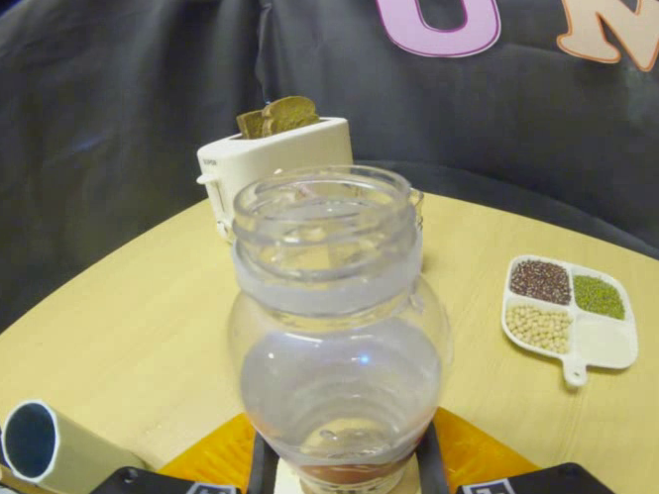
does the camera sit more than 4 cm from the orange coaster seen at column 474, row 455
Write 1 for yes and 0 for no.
1
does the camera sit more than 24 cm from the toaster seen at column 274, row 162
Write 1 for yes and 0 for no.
1
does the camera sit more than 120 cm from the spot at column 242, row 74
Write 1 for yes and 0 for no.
0
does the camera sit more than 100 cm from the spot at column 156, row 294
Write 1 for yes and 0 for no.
0
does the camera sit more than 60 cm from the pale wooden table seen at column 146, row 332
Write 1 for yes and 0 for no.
0
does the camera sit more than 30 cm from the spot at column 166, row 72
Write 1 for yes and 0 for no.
1
